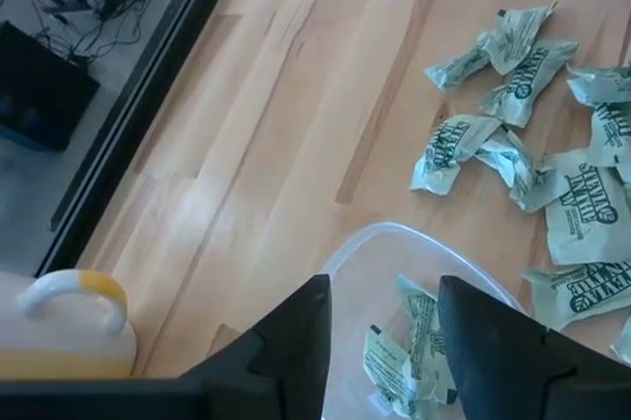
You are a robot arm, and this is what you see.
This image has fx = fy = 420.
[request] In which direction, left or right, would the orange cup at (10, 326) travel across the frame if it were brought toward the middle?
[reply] right
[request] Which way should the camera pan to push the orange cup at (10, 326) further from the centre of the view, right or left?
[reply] right
